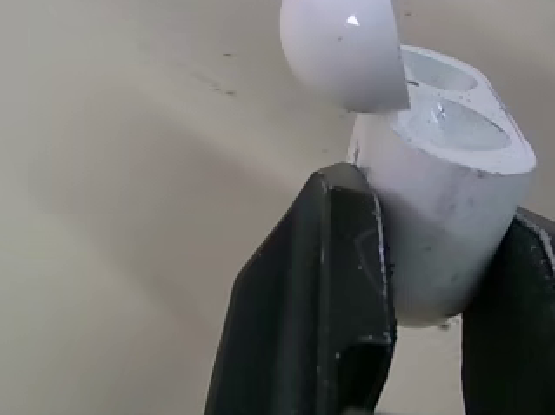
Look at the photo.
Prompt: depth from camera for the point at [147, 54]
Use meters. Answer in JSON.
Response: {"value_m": 0.182}

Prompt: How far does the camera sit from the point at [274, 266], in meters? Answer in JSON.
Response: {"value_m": 0.073}

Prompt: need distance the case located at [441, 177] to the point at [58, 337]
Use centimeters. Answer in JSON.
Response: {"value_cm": 7.5}

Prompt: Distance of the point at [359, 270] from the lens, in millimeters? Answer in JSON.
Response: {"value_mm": 69}

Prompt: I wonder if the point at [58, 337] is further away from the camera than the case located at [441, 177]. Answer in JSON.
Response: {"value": true}

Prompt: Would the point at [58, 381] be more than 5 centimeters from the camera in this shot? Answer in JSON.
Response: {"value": true}

